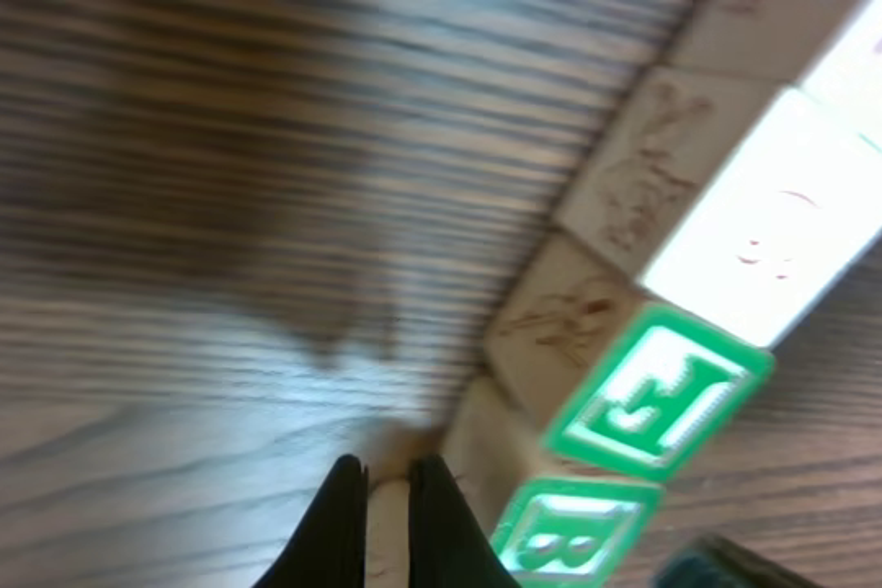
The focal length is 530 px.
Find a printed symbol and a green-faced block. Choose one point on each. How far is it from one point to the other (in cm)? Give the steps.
Printed symbol: at (642, 190), depth: about 8.2 cm
Green-faced block: at (678, 373), depth: about 8.5 cm
Gap in the image plane: about 3.0 cm
Depth gap = 8.5 - 8.2 = 0.3 cm
Distance = sqrt(gap in the image plane^2 + depth gap^2) = sqrt(3.0^2 + 0.3^2) = 3.0 cm
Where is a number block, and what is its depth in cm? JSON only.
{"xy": [732, 196], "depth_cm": 7.1}
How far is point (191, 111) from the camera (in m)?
0.084
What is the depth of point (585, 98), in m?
0.092
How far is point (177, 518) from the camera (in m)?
0.124
